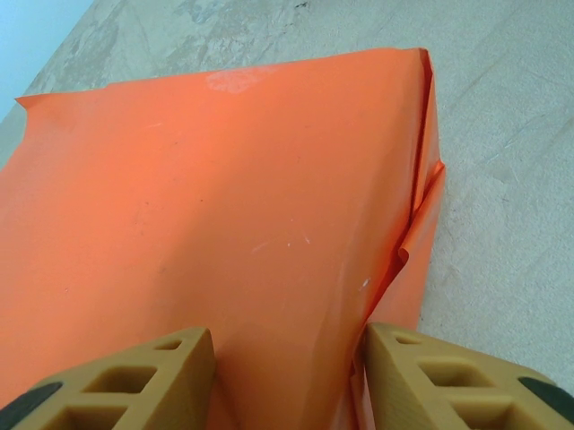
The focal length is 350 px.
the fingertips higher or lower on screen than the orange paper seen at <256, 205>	lower
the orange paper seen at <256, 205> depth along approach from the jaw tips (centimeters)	2.6
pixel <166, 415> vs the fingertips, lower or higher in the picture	lower
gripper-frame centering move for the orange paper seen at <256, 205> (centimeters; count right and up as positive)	-0.9, 2.8
